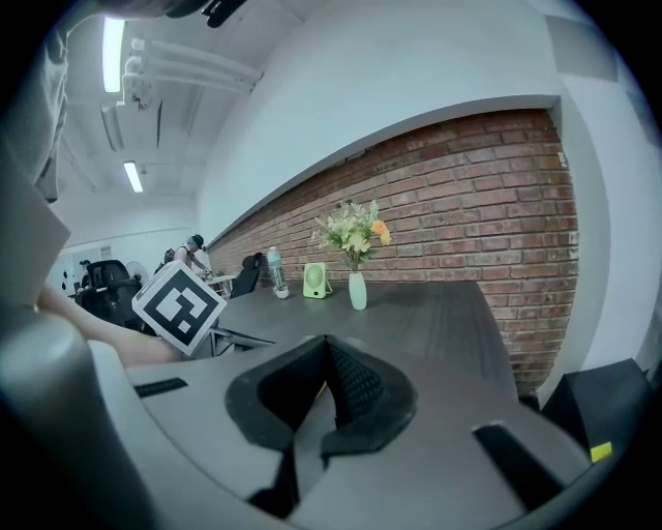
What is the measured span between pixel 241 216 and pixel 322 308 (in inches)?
55.48

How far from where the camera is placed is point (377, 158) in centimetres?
67.2

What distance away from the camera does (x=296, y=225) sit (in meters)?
1.123

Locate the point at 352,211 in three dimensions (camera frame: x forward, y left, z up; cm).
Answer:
(82.3, -11.7, 27.3)

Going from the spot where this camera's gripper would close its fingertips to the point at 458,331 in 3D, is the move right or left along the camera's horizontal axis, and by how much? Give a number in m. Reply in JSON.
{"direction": "right", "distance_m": 0.298}

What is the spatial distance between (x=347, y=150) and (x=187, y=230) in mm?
4705

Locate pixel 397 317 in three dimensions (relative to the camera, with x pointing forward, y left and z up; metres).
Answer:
(0.414, -0.192, -0.159)

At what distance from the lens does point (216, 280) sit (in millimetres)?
2021

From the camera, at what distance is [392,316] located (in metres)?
0.429

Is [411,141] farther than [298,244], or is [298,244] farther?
[298,244]

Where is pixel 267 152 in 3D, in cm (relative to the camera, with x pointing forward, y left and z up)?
(98.7, 47.6, 82.1)

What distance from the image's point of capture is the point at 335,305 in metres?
0.585

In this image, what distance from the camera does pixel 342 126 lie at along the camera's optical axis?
0.601 metres

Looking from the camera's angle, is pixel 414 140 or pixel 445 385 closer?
pixel 445 385

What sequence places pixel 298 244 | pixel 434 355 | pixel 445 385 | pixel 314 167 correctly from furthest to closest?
1. pixel 298 244
2. pixel 314 167
3. pixel 434 355
4. pixel 445 385

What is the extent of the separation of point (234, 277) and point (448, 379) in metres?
2.543

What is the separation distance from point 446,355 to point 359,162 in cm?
86.4

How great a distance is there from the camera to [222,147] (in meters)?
1.617

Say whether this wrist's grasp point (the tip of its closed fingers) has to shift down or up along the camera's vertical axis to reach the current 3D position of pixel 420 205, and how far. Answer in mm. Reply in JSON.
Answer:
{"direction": "up", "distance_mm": 298}

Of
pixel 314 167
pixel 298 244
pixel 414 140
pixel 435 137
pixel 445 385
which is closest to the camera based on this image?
pixel 445 385

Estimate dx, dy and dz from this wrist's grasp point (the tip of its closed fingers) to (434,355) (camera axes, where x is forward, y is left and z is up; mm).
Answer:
(133, -206, -126)

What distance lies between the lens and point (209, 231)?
8.278 feet

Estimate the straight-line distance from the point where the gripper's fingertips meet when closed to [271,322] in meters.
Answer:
0.483

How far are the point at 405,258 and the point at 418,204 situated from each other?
249 millimetres

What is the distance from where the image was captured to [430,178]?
550mm

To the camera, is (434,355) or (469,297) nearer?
(434,355)

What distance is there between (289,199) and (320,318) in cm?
95.4
